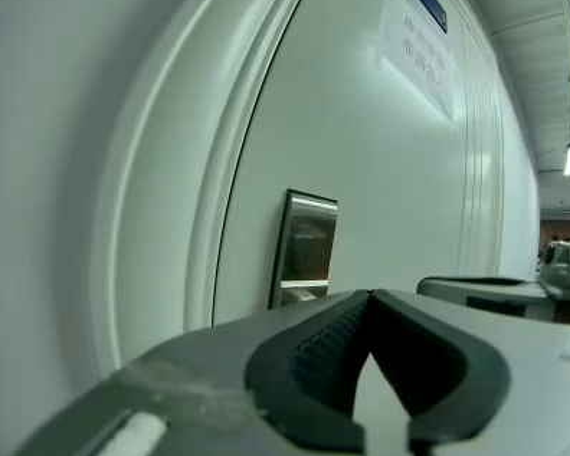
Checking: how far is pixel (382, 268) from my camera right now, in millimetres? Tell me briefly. In camera coordinates, pixel (382, 268) has a depth of 327 millimetres.
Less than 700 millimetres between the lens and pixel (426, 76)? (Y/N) Y
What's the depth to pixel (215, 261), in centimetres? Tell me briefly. Pixel (215, 261) appears at a camera distance of 22.4 centimetres.
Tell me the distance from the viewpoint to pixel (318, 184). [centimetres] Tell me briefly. Pixel (318, 184) is at a depth of 25.9 centimetres.
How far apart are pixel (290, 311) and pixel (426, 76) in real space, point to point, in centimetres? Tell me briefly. Between pixel (290, 311) and pixel (426, 76), the distance is 50.9 centimetres.
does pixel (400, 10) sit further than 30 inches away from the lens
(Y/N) N
